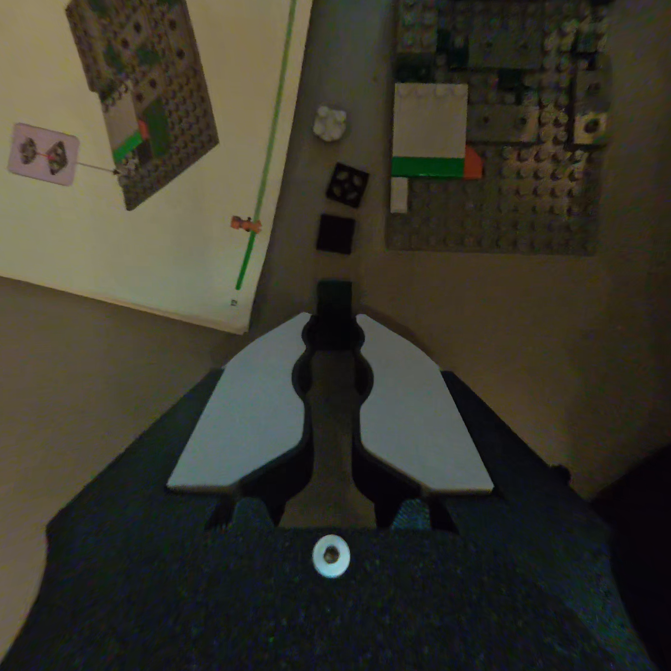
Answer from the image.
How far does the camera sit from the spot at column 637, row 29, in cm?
Approximately 14.8 cm

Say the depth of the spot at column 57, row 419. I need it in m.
Approximately 0.147 m

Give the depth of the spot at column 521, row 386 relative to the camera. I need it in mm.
Approximately 149 mm

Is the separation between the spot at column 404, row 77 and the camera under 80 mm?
No

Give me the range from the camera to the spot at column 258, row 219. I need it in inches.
Approximately 5.8 in

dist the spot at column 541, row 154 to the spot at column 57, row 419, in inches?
Approximately 10.1 in

